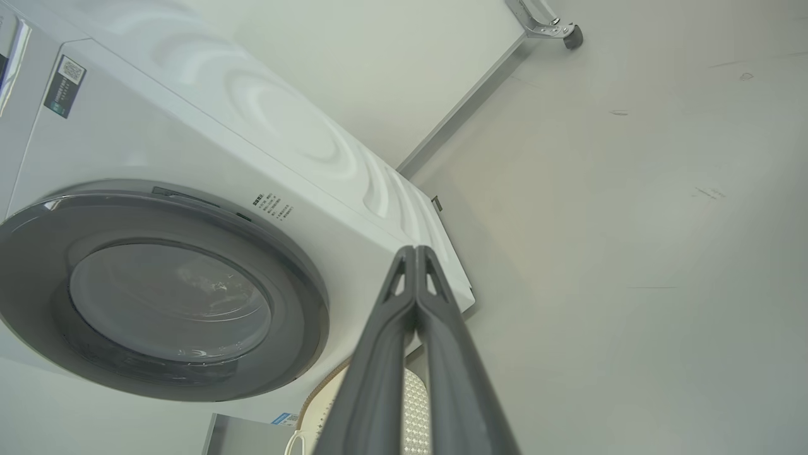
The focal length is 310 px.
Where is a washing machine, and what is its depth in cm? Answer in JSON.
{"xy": [209, 225], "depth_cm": 37.2}
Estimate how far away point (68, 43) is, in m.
0.275
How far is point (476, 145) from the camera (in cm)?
95.3
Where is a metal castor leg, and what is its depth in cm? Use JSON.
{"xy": [573, 40], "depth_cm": 81.8}
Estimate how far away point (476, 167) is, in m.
0.886
